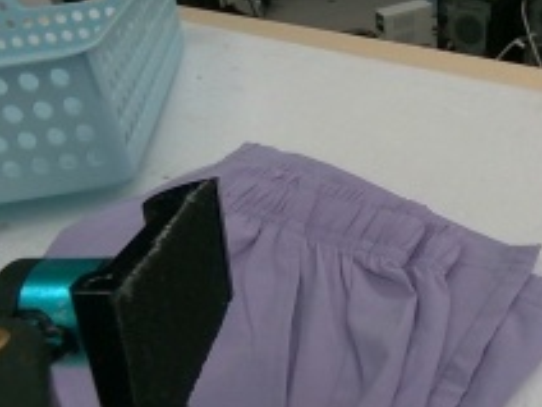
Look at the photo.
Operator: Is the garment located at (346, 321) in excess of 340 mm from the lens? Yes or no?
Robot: no
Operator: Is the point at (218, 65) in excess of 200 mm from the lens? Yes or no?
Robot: yes
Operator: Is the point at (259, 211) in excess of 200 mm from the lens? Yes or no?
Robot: yes
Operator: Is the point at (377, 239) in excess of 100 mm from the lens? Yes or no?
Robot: yes
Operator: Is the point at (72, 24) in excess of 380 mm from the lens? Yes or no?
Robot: yes
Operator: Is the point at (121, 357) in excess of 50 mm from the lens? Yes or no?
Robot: yes
